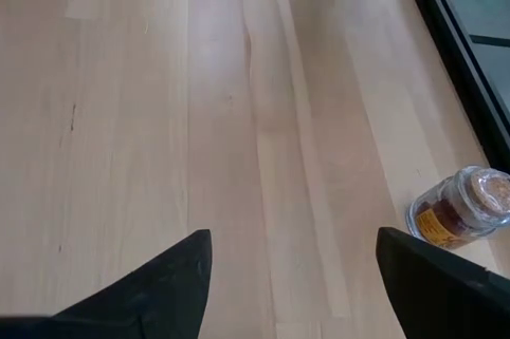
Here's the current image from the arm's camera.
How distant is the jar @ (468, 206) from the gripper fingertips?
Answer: Straight-line range from the fingertips to the jar @ (468, 206): 14 centimeters.
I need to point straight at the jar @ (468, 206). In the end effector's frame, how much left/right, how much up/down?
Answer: To center the jar @ (468, 206) on the tool axis, the gripper moves 11 centimeters to the right and 2 centimeters down.
